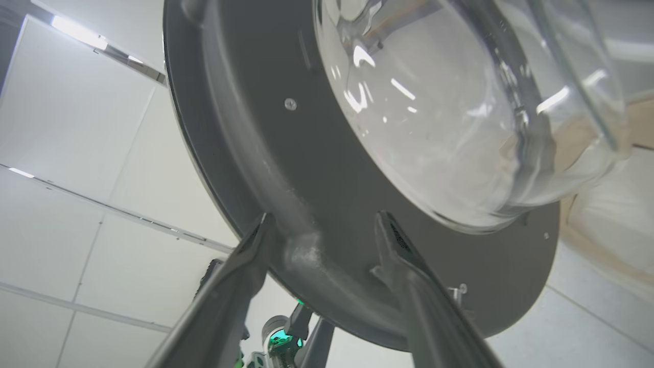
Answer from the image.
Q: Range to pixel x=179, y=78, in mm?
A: Around 107 mm
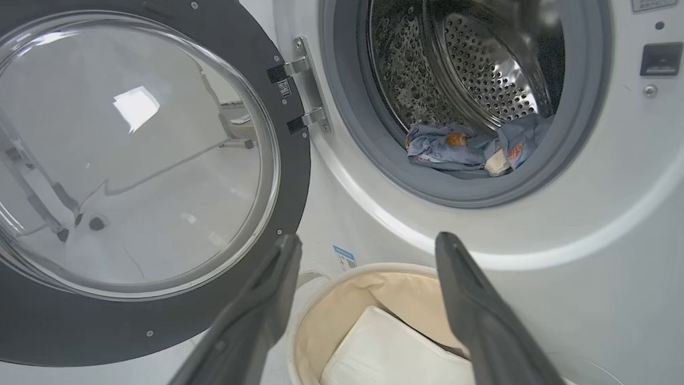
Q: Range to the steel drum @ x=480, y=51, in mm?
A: Around 639 mm
